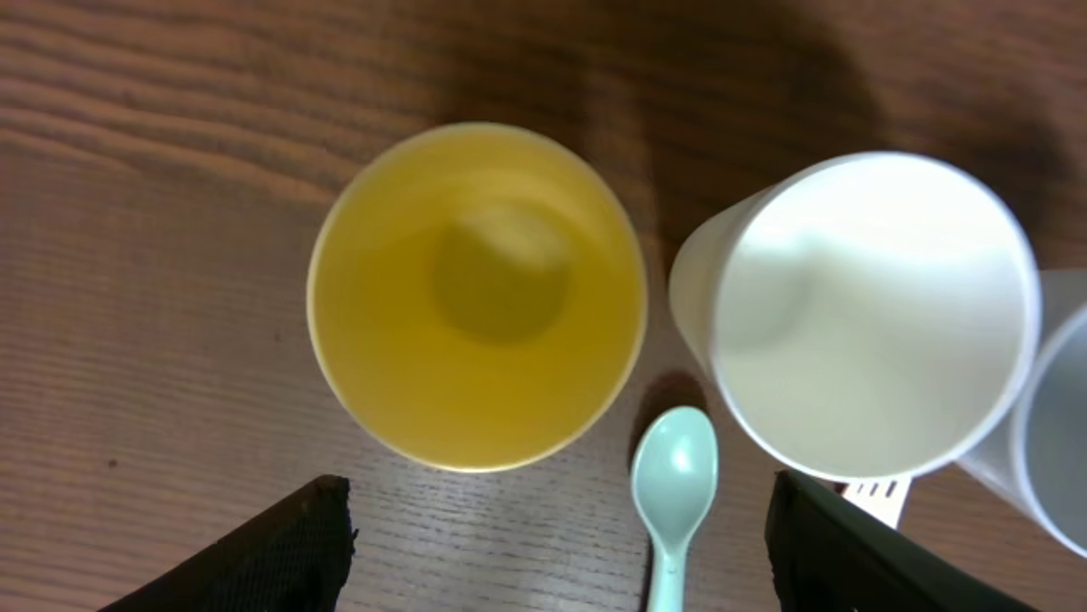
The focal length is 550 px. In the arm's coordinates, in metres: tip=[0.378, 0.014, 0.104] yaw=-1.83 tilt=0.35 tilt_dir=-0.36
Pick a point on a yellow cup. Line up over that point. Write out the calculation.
Yellow cup: pixel (478, 293)
Where the gripper would land: (537, 427)
Offset right in the image: about -0.021 m
Offset up in the image: about 0.026 m
Image right, in the arm's axes = (cos(yaw), sin(yaw)) = (cos(-1.83), sin(-1.83)) = (-0.256, -0.967)
Image up, in the arm's axes = (-sin(yaw), cos(yaw)) = (0.967, -0.256)
Move = offset right * image right + offset up * image up = -0.021 * (-0.256, -0.967) + 0.026 * (0.967, -0.256) = (0.031, 0.014) m
Target = tip + move = (0.378, 0.014) + (0.031, 0.014) = (0.409, 0.028) m
Distance to move = sqrt(0.031^2 + 0.014^2) = 0.034 m
Lined up before the move (within 0.02 m)? 0.034 >= 0.02, so no
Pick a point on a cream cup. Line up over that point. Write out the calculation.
Cream cup: pixel (867, 315)
Where the gripper would land: (537, 427)
Offset right in the image: about 0.104 m
Offset up in the image: about 0.024 m
Image right, in the arm's axes = (cos(yaw), sin(yaw)) = (cos(-1.83), sin(-1.83)) = (-0.256, -0.967)
Image up, in the arm's axes = (-sin(yaw), cos(yaw)) = (0.967, -0.256)
Move = offset right * image right + offset up * image up = 0.104 * (-0.256, -0.967) + 0.024 * (0.967, -0.256) = (-0.003, -0.107) m
Target = tip + move = (0.378, 0.014) + (-0.003, -0.107) = (0.375, -0.093) m
Distance to move = sqrt((-0.003)^2 + (-0.107)^2) = 0.107 m
Lined up before the move (within 0.02 m)? 0.107 >= 0.02, so no
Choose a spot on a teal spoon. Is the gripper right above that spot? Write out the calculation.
Teal spoon: pixel (673, 502)
Where the gripper would land: (537, 427)
Offset right in the image: about 0.053 m
Offset up in the image: about -0.053 m
Image right, in the arm's axes = (cos(yaw), sin(yaw)) = (cos(-1.83), sin(-1.83)) = (-0.256, -0.967)
Image up, in the arm's axes = (-sin(yaw), cos(yaw)) = (0.967, -0.256)
Move = offset right * image right + offset up * image up = 0.053 * (-0.256, -0.967) + (-0.053) * (0.967, -0.256) = (-0.065, -0.038) m
Target = tip + move = (0.378, 0.014) + (-0.065, -0.038) = (0.313, -0.024) m
Distance to move = sqrt((-0.065)^2 + (-0.038)^2) = 0.075 m
Lined up (within 0.02 m)? 0.075 >= 0.02, so no
